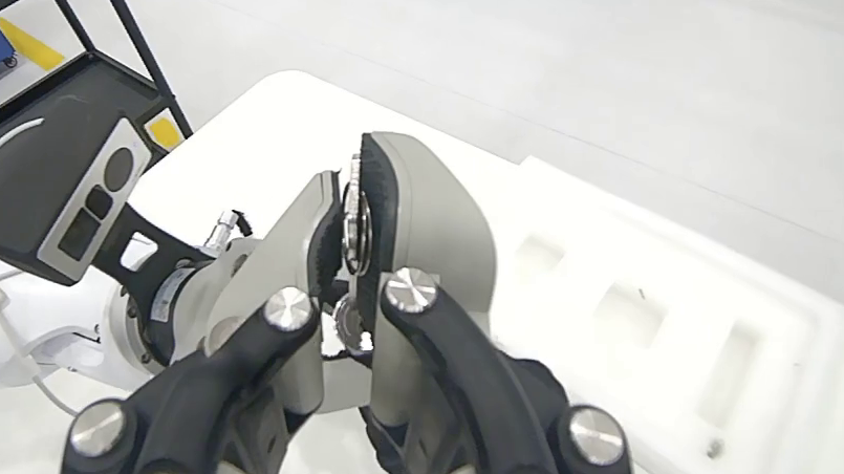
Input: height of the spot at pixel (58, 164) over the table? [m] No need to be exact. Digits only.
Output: 0.34
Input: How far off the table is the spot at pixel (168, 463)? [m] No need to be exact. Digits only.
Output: 0.40
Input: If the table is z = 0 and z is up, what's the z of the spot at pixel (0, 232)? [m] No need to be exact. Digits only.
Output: 0.34
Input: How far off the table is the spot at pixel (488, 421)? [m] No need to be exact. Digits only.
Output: 0.39
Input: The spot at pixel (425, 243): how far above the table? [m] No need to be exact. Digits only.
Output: 0.38
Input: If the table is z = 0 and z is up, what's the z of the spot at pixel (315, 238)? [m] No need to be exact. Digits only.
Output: 0.38
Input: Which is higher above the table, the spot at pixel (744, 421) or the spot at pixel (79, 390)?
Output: spot at pixel (744, 421)
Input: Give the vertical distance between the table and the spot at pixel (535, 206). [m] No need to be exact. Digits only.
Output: 0.03
